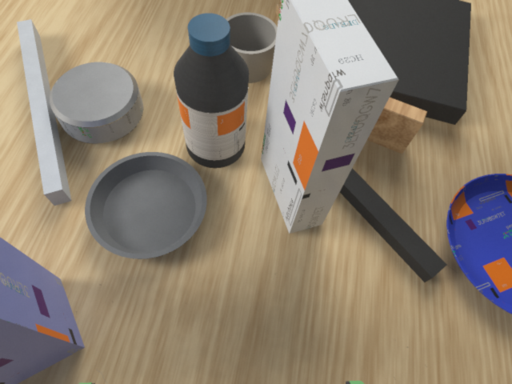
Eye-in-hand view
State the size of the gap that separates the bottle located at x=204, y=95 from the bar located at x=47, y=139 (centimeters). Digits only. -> 11.7
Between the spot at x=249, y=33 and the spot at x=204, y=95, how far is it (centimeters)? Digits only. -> 19.1
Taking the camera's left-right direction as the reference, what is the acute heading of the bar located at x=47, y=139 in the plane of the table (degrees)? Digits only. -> 69
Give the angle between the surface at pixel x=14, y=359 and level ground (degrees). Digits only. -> 90
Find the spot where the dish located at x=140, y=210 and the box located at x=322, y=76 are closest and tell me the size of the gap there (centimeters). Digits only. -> 6.4
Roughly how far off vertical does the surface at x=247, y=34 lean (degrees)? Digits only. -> 5
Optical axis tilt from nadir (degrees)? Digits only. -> 28
